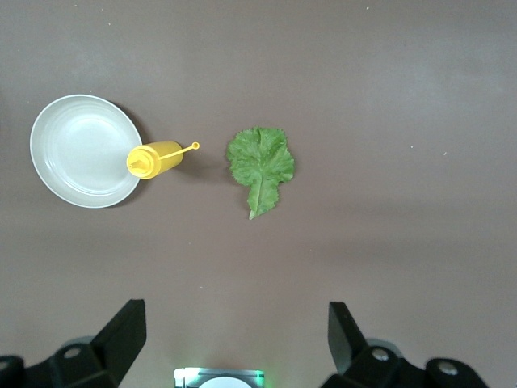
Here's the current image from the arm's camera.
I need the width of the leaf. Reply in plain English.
Just about 0.110 m.
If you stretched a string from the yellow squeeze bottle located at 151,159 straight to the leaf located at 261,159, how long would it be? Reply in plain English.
My estimate is 0.202 m.
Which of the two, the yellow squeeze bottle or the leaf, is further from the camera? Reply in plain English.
It's the leaf.
